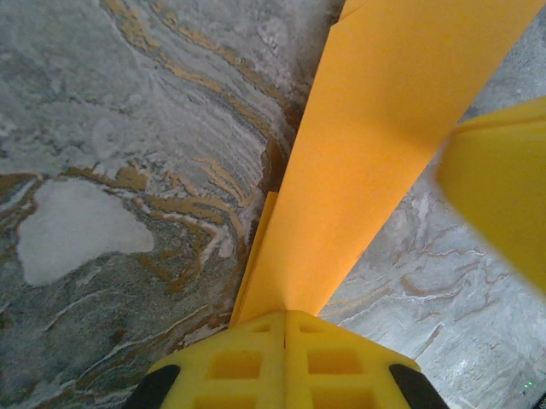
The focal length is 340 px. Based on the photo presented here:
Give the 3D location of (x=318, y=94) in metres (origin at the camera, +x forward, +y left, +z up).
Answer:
(0.075, -0.009, 0.025)

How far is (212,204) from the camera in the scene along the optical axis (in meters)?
0.07

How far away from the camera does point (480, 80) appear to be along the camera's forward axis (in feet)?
0.34

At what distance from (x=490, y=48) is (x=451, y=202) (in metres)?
0.07

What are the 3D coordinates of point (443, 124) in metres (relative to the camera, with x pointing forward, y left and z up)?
(0.101, -0.050, 0.024)

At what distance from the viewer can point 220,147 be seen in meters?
0.07

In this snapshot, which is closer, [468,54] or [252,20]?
[252,20]

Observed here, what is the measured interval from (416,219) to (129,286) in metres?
0.10

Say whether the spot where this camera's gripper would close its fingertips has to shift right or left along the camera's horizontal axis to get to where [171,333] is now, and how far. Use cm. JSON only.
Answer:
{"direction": "left", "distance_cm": 2.5}

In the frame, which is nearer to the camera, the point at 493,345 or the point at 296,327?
the point at 296,327

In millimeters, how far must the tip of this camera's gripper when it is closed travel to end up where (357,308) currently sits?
33

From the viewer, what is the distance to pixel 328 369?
0.07 meters

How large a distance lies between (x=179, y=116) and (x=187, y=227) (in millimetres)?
23

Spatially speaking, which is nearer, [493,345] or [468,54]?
[468,54]

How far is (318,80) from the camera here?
74 millimetres

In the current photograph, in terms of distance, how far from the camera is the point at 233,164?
0.07 m

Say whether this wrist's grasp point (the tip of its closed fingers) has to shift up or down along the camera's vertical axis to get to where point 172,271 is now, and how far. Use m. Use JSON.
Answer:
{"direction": "up", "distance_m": 0.021}

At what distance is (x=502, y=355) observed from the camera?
8.73 inches

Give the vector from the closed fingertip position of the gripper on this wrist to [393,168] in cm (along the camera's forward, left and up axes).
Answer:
(0.2, -3.2, 4.5)

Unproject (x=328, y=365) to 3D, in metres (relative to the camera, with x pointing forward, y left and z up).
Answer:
(0.071, -0.011, -0.034)

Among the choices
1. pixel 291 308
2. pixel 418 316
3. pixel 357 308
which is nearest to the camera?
pixel 291 308

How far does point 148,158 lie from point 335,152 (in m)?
0.04

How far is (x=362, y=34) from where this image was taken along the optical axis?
7.6 centimetres

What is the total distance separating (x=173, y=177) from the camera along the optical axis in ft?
0.22

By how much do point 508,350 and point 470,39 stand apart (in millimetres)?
222

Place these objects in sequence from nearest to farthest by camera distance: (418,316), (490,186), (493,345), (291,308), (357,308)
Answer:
(490,186), (291,308), (357,308), (418,316), (493,345)

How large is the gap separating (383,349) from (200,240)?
44 millimetres
